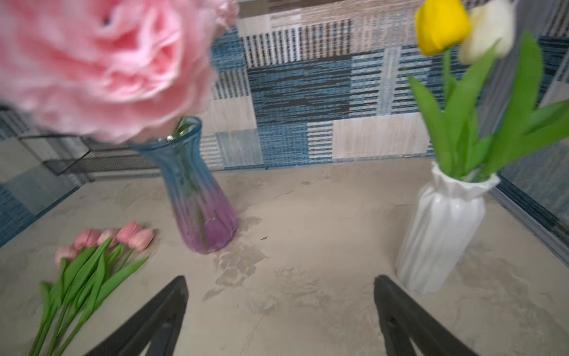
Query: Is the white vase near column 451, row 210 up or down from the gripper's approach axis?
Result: To aim directly at the white vase near column 451, row 210, the end effector must shift, in its own frame, down.
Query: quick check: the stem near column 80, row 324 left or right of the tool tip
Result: The answer is left.
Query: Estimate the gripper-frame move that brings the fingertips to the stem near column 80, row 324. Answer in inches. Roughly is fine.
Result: The hand-frame displacement from the fingertips to the stem near column 80, row 324 is 13 in to the left, 10 in down and 5 in forward.
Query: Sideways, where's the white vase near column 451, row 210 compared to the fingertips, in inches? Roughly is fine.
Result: 7 in to the right.
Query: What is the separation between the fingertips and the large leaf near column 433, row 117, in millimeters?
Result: Distance is 200 mm.
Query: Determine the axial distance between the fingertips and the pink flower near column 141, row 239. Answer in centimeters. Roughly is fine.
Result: 25 cm or so.
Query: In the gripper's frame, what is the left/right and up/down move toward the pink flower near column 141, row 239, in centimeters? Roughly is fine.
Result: Move 29 cm to the left and 20 cm down.
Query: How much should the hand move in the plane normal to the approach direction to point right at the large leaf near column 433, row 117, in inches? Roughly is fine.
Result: In the end effector's frame, pointing the fingers straight at the large leaf near column 433, row 117 calls for a shift of 6 in to the right and 2 in up.
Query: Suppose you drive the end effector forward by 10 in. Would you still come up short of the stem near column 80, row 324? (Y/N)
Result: N
